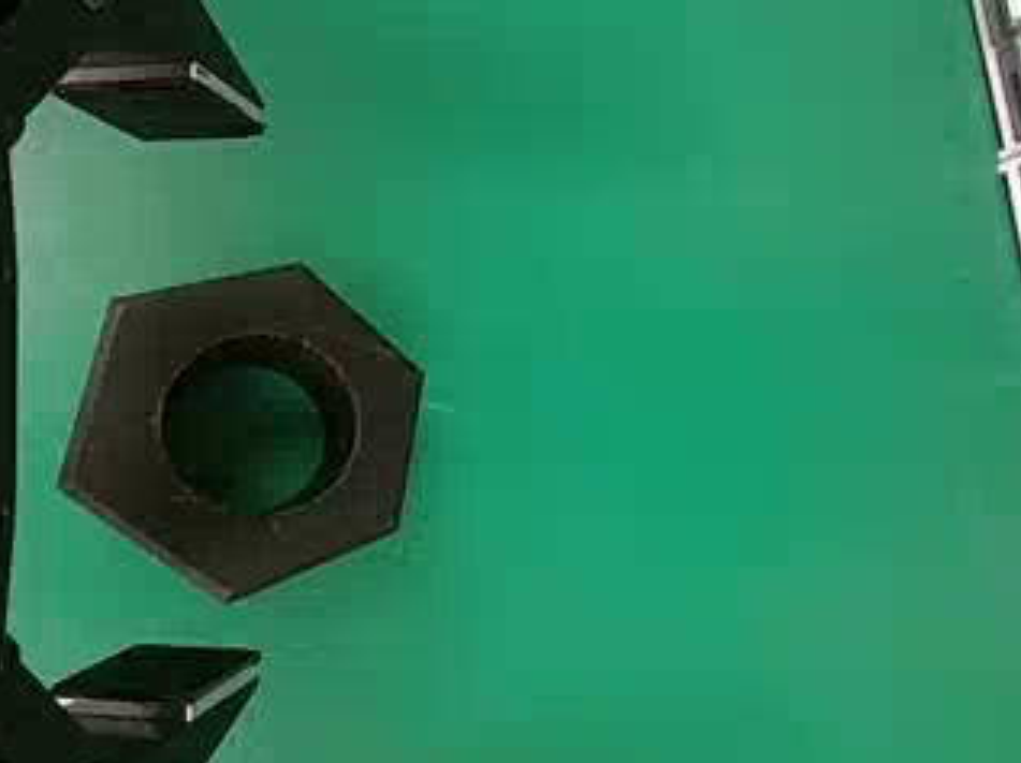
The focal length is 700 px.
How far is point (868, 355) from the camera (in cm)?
41.9
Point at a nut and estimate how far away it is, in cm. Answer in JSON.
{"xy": [378, 436], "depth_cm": 20.9}
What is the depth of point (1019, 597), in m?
0.468
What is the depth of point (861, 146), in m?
0.446
